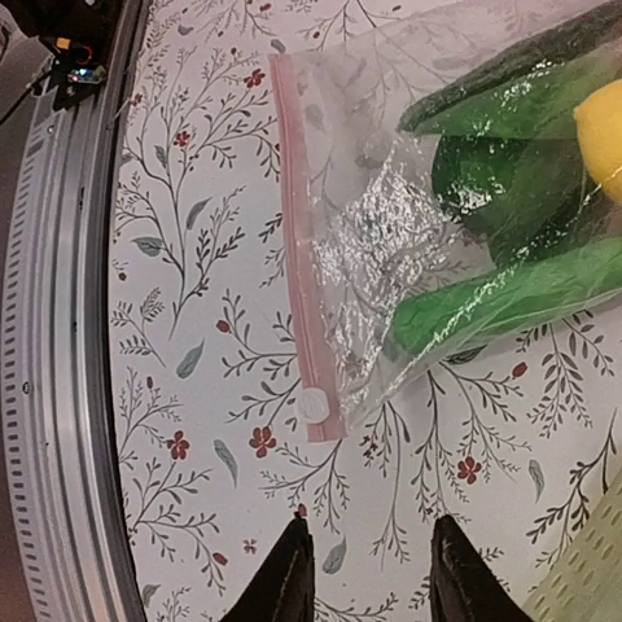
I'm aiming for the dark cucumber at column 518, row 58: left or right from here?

right

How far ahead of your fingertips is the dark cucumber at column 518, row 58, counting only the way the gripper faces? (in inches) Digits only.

7.5

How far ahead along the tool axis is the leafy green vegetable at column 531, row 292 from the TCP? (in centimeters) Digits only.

11.0

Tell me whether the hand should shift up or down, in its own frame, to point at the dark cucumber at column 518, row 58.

up

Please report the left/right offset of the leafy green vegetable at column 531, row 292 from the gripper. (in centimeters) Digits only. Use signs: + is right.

7.4

